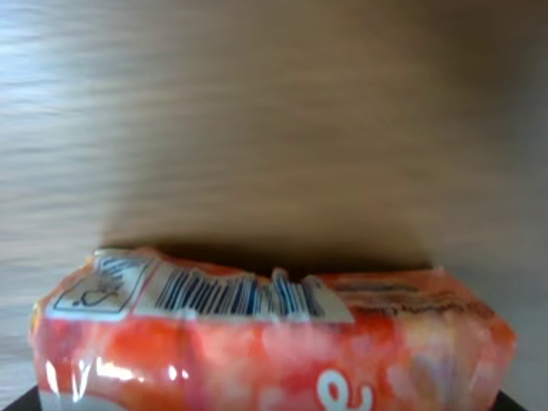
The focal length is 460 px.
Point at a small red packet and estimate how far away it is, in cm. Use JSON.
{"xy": [205, 360], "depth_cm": 6.2}
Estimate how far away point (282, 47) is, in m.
0.076
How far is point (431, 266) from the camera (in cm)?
8.9
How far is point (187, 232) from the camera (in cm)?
8.7
